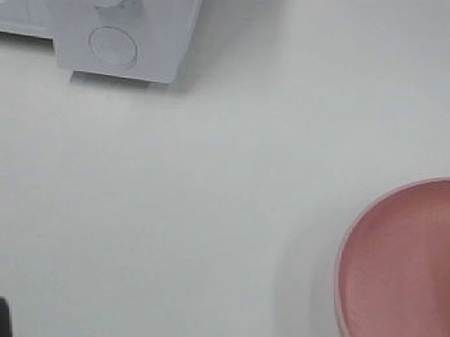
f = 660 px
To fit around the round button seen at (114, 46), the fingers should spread 0.035 m.
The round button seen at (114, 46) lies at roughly 0.496 m from the camera.
